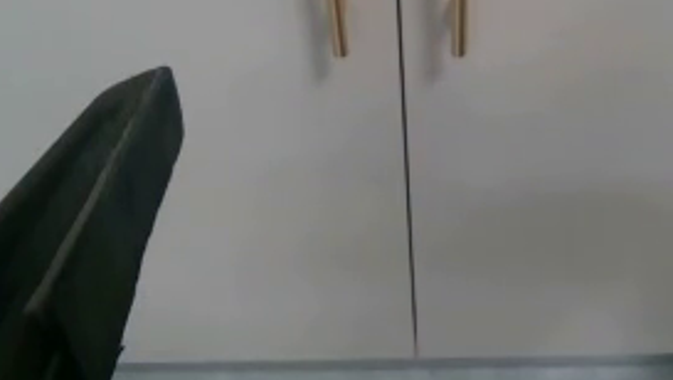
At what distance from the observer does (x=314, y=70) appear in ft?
1.929

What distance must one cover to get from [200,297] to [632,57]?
474 mm

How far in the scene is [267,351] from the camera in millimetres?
898

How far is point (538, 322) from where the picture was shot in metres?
0.846

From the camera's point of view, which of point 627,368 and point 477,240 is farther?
point 627,368

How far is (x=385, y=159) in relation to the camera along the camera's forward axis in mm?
659

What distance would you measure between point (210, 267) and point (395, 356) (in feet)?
0.813

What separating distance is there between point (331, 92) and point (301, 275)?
9.48 inches

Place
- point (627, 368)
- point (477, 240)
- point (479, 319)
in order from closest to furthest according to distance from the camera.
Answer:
point (477, 240) < point (479, 319) < point (627, 368)

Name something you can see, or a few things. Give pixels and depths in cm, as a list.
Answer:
- cabinet doors (388, 218): 71.8 cm

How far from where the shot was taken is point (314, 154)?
0.658 meters

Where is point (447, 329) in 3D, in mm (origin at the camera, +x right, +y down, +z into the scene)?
(119, 147, 860)

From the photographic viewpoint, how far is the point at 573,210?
0.704 meters

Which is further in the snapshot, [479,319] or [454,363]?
[454,363]

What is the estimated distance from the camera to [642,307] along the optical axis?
0.819 m

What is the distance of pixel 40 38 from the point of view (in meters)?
0.575

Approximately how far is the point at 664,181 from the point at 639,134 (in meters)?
0.066

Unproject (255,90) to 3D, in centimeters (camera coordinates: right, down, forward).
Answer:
(-5.9, -7.5, 60.5)
